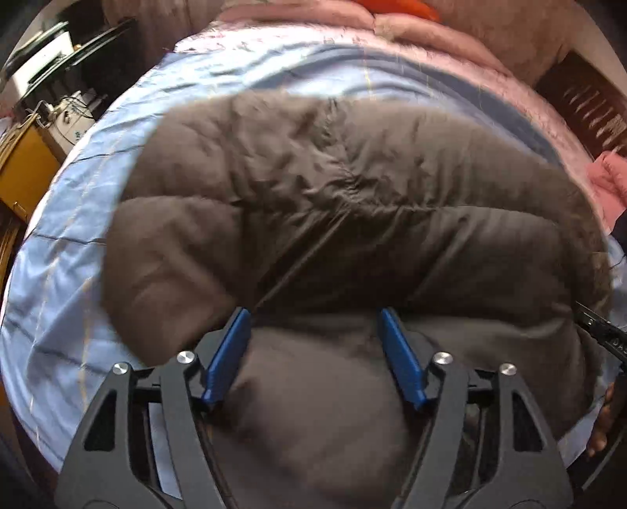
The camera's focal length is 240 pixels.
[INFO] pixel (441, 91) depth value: 37.0 cm
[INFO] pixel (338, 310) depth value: 11.8 cm
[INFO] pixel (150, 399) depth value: 5.3 cm
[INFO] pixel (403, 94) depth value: 32.6 cm
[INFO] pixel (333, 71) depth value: 34.5 cm
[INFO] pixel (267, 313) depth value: 11.9 cm
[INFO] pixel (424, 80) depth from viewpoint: 38.5 cm
